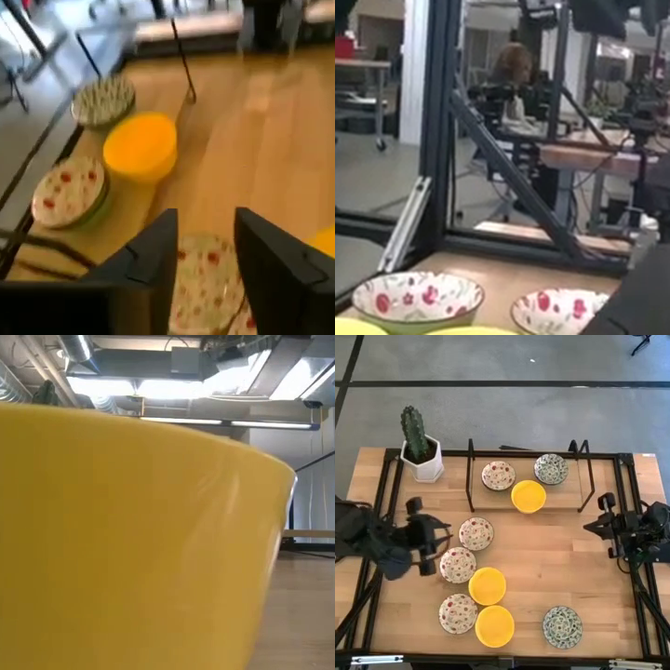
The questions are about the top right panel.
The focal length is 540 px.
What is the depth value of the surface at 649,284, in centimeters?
8.0 cm.
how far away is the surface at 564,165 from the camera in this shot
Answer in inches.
75.7 in.
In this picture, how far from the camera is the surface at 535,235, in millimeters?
892 mm.
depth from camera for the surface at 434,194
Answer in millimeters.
829 mm.
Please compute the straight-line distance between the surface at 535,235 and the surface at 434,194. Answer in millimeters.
180 mm.
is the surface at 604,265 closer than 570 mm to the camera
No.
